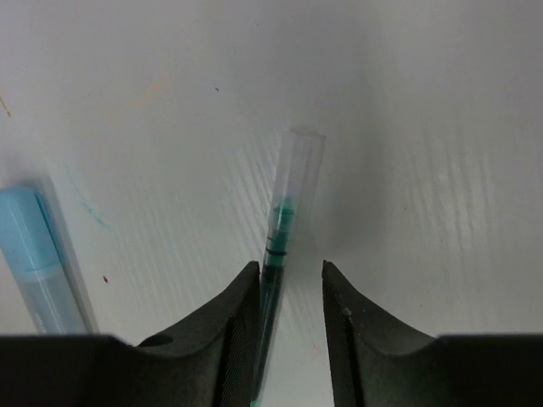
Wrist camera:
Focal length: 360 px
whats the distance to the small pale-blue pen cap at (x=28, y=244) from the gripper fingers 126 millimeters
